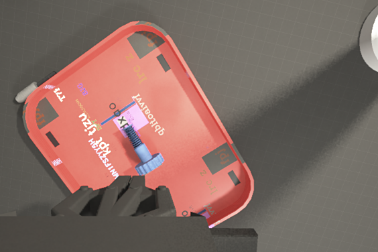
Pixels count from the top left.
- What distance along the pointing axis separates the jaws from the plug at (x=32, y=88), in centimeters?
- 14.7 cm
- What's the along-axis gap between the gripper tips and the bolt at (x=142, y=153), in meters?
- 0.129 m
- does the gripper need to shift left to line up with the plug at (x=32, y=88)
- yes
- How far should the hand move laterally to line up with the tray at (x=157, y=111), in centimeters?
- right 1.1 cm
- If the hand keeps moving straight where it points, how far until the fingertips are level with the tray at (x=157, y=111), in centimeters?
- 15.6 cm
